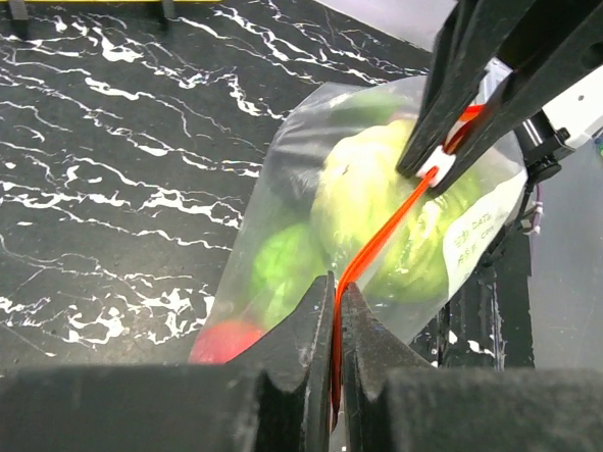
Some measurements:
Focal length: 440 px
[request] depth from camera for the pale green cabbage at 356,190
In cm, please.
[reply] 19.5 centimetres
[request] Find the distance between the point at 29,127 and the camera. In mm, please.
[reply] 434 millimetres
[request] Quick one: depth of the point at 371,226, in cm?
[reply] 19.0 centimetres
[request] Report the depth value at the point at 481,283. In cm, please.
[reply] 52.1 centimetres
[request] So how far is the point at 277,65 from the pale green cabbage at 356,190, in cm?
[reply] 42.8 centimetres
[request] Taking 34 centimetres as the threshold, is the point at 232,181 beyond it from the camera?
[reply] yes
